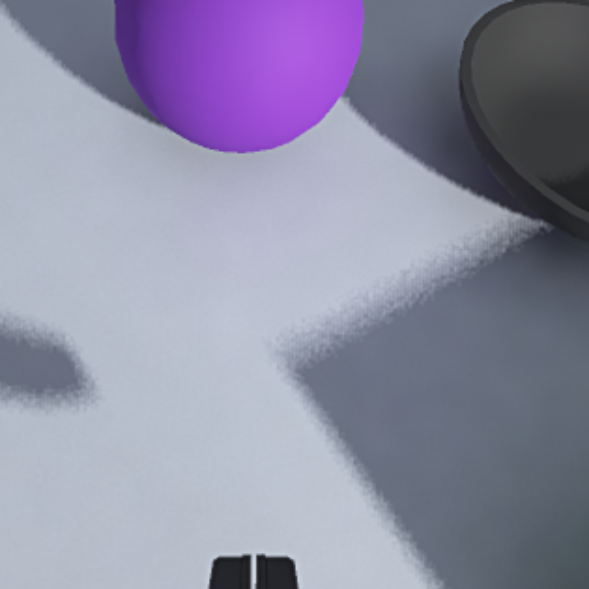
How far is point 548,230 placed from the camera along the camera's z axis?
175 mm

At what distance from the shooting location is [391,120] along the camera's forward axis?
18.3cm

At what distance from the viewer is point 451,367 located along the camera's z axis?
0.483 ft

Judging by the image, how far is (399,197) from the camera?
169 millimetres

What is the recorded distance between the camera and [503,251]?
0.552ft

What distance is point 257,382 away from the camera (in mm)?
134

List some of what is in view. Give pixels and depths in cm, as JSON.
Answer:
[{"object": "ball", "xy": [238, 15], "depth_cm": 11.9}]

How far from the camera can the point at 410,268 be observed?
0.159 m

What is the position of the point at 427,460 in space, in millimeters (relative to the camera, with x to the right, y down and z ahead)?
(28, 35, 135)

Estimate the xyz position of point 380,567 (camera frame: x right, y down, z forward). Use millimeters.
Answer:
(16, 52, 122)

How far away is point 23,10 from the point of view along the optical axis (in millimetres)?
173

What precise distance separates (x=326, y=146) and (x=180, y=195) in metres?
0.044
